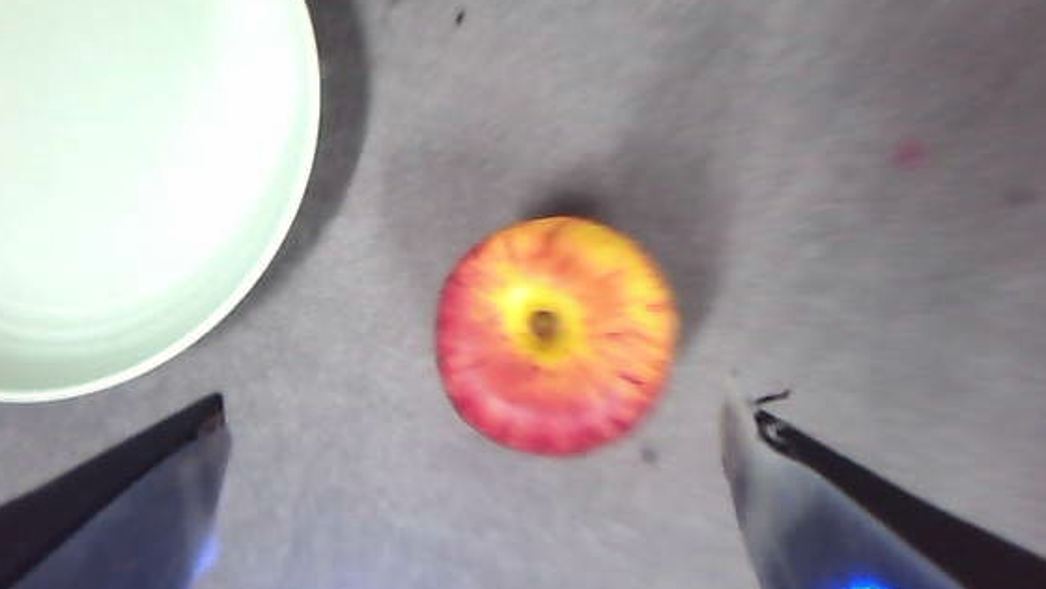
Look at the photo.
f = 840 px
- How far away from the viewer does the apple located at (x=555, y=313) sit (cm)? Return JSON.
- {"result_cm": 23.4}
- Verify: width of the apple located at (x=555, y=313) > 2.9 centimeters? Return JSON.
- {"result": true}
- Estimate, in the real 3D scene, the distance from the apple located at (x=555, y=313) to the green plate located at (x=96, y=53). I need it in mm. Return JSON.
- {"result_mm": 201}
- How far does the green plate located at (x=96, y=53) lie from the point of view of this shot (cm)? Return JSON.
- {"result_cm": 31.1}
